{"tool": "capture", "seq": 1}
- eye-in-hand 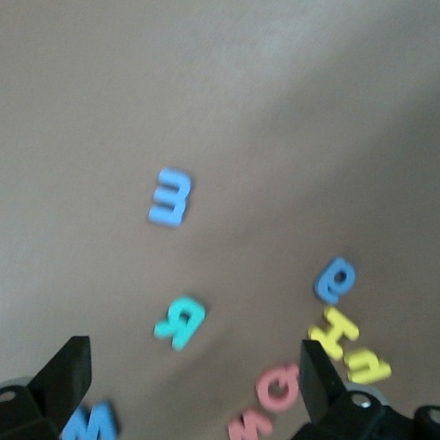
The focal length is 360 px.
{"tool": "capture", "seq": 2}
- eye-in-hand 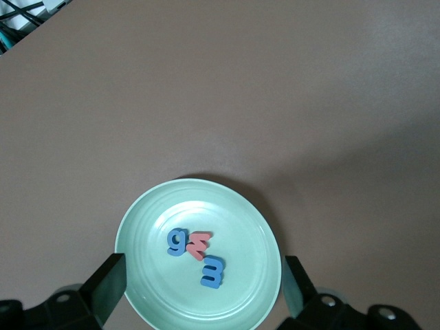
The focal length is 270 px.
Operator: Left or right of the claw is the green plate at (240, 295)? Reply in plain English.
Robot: Right for the green plate at (240, 295).
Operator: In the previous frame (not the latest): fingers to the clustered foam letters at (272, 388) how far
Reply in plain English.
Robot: The fingertips are 152 millimeters from the clustered foam letters at (272, 388).
